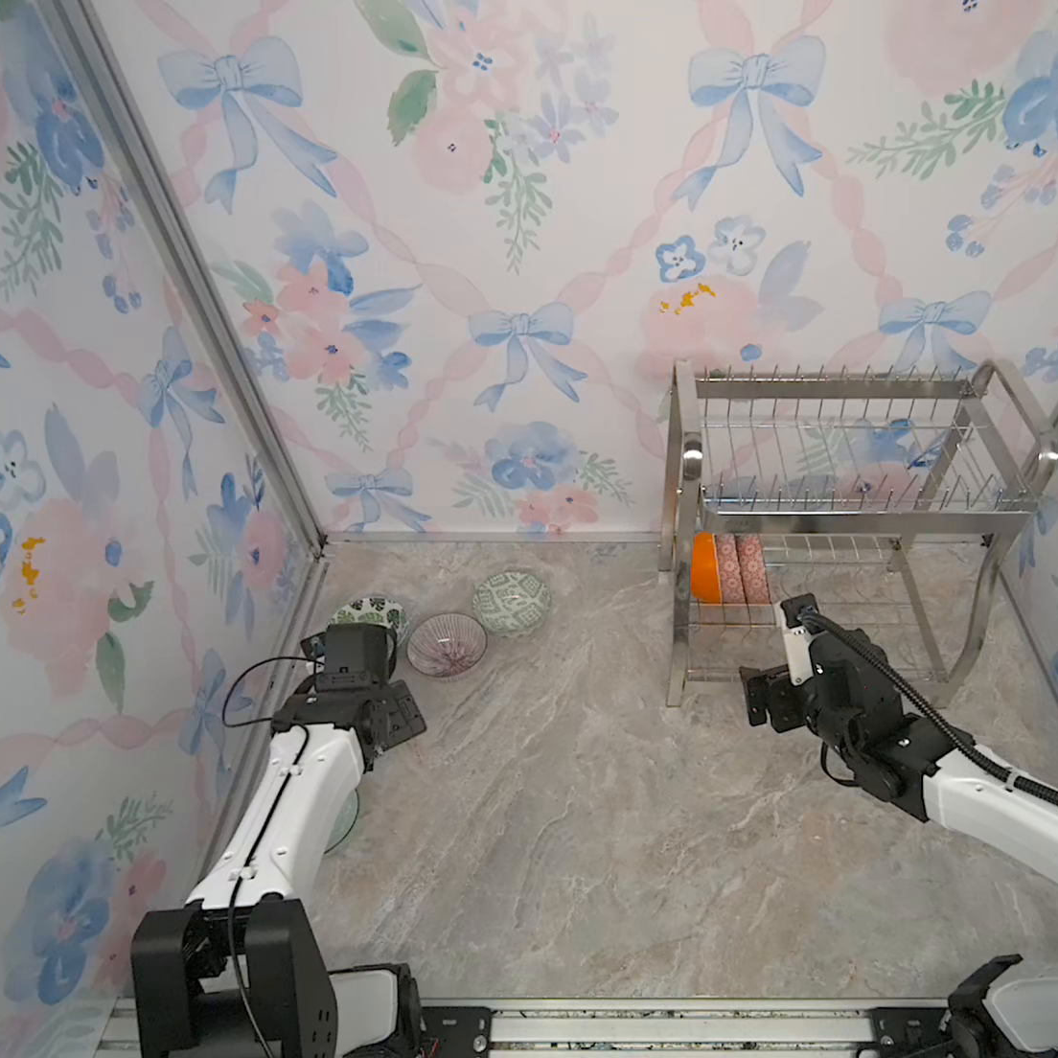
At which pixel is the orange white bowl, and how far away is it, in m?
(704, 585), 1.039 m
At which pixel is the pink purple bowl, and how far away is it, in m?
(731, 590), 1.044 m
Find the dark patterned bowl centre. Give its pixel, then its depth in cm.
(756, 582), 102.9 cm
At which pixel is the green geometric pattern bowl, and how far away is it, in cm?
(506, 603), 111.7 cm
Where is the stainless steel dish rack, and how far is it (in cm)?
(791, 487), 120.2 cm
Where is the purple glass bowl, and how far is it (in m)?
(446, 643), 1.062 m
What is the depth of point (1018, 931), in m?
0.84
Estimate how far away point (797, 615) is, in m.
0.74
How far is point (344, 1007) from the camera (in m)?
0.55
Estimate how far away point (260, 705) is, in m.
1.08
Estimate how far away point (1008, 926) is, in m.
0.84
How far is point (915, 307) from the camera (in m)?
0.96
